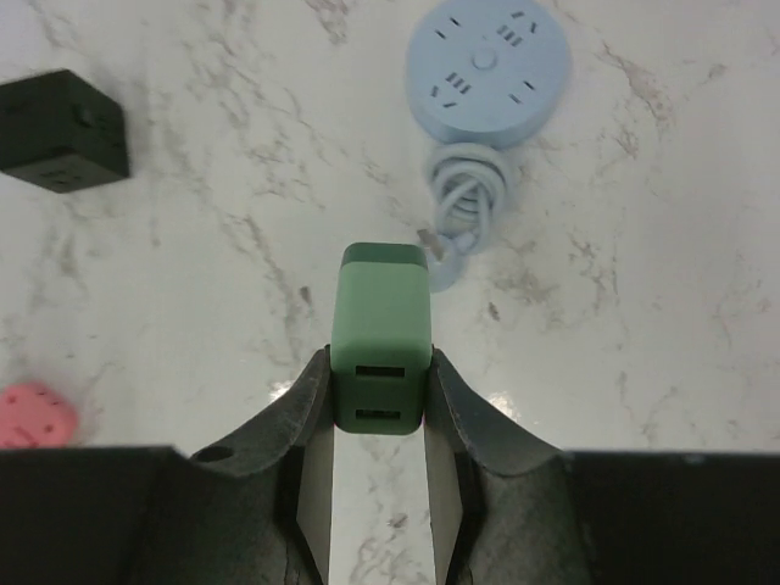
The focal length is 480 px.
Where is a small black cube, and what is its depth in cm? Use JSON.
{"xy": [60, 128], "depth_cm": 30.1}
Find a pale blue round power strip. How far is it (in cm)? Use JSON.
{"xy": [488, 61], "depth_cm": 30.4}
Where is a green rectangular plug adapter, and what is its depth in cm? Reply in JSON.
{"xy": [382, 319], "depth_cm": 12.6}
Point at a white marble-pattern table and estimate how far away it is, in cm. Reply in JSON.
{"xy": [684, 304], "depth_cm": 30.4}
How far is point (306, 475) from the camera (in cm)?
7.9
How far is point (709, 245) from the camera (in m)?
0.31
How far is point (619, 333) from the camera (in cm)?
30.7
